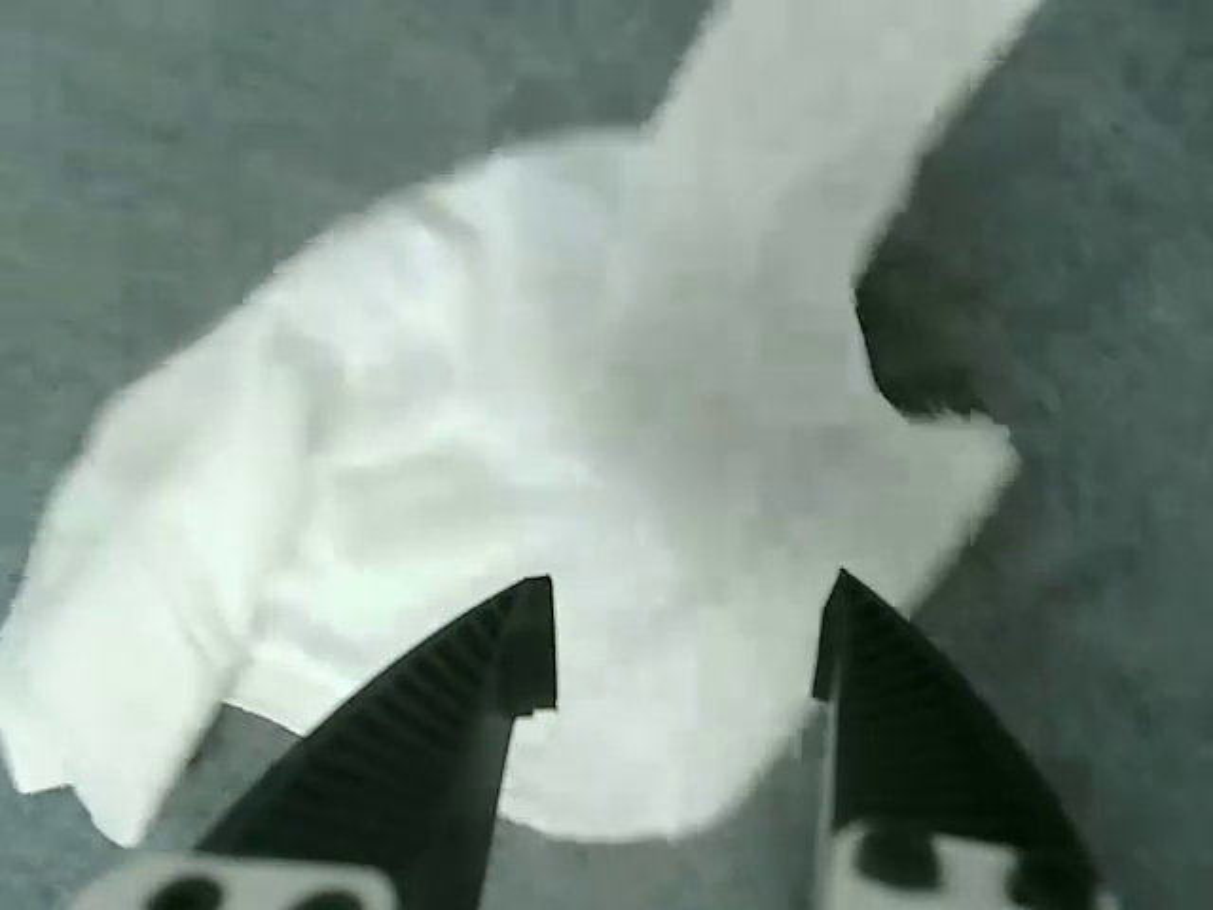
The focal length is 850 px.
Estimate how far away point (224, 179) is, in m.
0.293
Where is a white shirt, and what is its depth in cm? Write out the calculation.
Position in the image: (569, 436)
Edge pixels: (97, 422), (992, 422)
Size in the image = 992 − 97 = 895 px
True size ≈ 28.4 cm
Distance = focal length × true size ÷ size in the image = 850 × 28.4 ÷ 895 = 27.0 cm
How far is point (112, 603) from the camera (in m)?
0.283
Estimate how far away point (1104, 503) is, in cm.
23.0
